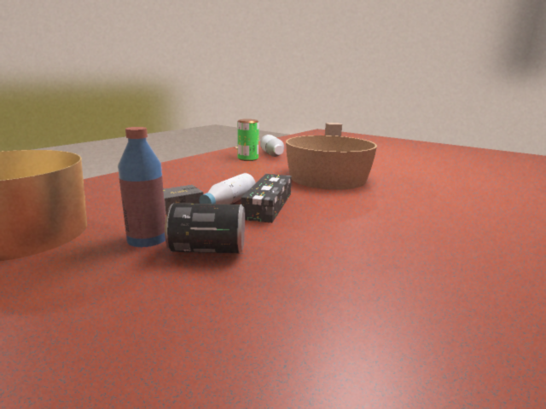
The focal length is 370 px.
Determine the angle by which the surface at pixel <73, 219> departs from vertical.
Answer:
About 4 deg
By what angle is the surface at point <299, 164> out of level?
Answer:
About 81 deg
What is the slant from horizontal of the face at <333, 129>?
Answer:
About 90 deg
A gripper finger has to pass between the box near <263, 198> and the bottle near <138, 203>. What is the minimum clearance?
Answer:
About 14.1 cm
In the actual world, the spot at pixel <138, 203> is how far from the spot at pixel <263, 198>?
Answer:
About 21.9 cm
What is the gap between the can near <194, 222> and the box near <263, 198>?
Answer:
About 8.5 cm
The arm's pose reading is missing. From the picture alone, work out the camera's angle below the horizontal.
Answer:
About 20 deg
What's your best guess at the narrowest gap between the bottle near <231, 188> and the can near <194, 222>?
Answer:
About 10.8 cm
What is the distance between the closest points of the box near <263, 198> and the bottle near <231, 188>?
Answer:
About 1.2 cm
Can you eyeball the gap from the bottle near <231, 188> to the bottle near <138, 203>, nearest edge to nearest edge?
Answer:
About 10.7 cm
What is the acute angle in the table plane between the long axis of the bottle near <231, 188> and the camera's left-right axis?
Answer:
About 61 deg
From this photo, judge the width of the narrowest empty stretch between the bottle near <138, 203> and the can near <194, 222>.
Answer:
About 1.9 cm
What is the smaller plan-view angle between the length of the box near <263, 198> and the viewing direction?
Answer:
About 13 deg
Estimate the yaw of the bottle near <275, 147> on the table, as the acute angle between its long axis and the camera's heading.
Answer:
About 18 deg
